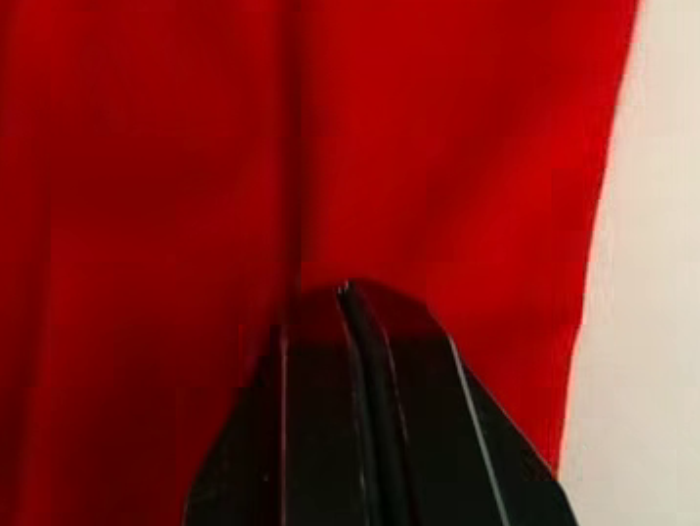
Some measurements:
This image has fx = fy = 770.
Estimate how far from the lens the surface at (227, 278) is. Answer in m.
0.097 m
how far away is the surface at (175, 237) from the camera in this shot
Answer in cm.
9.6 cm
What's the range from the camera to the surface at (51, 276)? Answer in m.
0.093 m
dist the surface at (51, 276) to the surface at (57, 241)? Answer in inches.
0.2 in
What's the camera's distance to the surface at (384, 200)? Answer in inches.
3.9 in
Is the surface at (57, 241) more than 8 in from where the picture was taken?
no
